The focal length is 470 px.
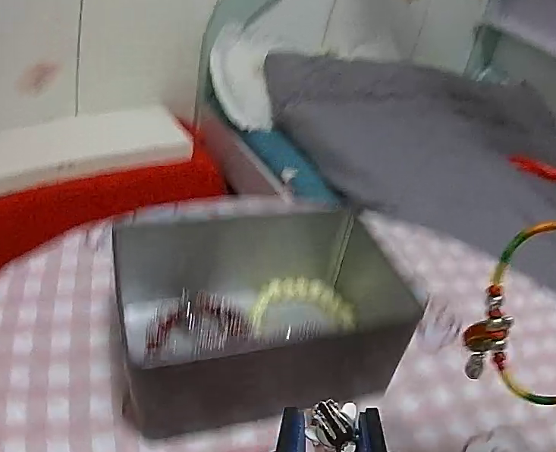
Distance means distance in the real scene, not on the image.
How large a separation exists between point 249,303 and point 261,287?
14 millimetres

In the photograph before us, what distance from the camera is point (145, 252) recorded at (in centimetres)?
25.1

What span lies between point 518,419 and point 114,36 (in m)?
1.311

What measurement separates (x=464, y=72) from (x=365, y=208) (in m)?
1.290

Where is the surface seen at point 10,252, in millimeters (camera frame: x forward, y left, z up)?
(1008, 652, -39)

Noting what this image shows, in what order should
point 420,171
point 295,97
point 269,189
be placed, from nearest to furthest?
point 420,171 → point 269,189 → point 295,97

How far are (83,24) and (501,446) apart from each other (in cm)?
131.9

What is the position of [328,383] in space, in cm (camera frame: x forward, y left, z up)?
(22.2, -2.4, -7.7)

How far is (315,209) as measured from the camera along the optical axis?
10.84 inches

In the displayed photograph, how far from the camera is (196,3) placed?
124.5 centimetres

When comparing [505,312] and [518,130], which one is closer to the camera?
[505,312]

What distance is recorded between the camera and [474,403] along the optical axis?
0.250 meters

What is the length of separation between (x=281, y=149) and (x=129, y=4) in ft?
2.009

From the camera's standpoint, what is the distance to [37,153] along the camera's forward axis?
105.7 centimetres

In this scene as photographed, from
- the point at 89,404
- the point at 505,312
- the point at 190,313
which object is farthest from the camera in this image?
the point at 505,312

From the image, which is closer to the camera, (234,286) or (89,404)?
(89,404)

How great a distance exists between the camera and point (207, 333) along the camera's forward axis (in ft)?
0.871

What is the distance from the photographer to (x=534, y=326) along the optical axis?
1.046ft

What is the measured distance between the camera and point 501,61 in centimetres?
174.6

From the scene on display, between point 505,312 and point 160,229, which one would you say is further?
point 505,312

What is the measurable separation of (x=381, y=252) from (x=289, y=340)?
8.9 cm

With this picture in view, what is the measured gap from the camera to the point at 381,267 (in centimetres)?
25.3

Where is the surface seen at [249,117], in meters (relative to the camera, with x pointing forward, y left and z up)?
(1.212, 0.078, 0.287)
